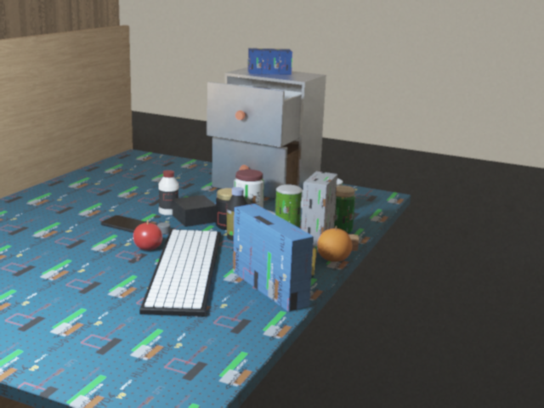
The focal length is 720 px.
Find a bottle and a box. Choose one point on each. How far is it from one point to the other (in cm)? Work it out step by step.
Bottle: pixel (167, 192), depth: about 195.5 cm
Box: pixel (269, 61), depth: about 216.5 cm
Gap in the image plane: about 48.4 cm
Depth gap = 216.5 - 195.5 = 21.0 cm
Straight-line distance = sqrt(gap in the image plane^2 + depth gap^2) = sqrt(48.4^2 + 21.0^2) = 52.8 cm
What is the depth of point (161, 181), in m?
1.961
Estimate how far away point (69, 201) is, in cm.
204.6
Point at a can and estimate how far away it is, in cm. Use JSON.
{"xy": [289, 204], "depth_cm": 182.4}
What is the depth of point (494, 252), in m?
4.106
